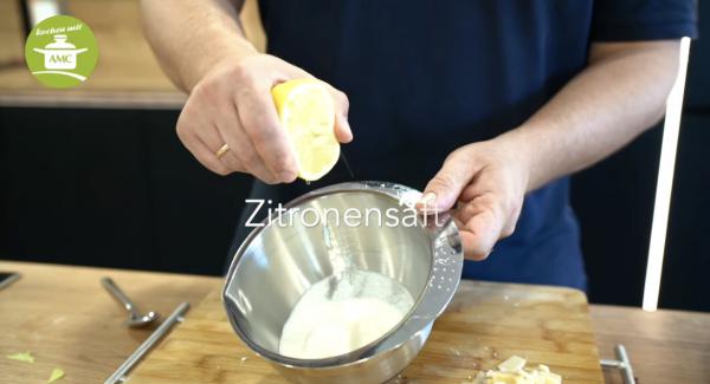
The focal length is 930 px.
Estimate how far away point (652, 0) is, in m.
0.841
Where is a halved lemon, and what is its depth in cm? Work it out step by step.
Pixel: (308, 125)
Edges: (296, 80), (322, 176)
Apparent size = sqrt((322 - 296)^2 + (176 - 80)^2) = 99 px
Real size ≈ 7.1 cm
Distance from the camera = focal length * real size / apparent size = 930 * 7.1 / 99 = 66.7 cm
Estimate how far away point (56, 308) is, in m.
0.887
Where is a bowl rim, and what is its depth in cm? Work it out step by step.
Pixel: (418, 311)
Edges: (231, 320), (460, 254)
Apparent size = sqrt((460 - 231)^2 + (320 - 254)^2) = 238 px
Real size ≈ 17.3 cm
Distance from the camera = focal length * real size / apparent size = 930 * 17.3 / 238 = 67.6 cm
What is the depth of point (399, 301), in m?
0.761
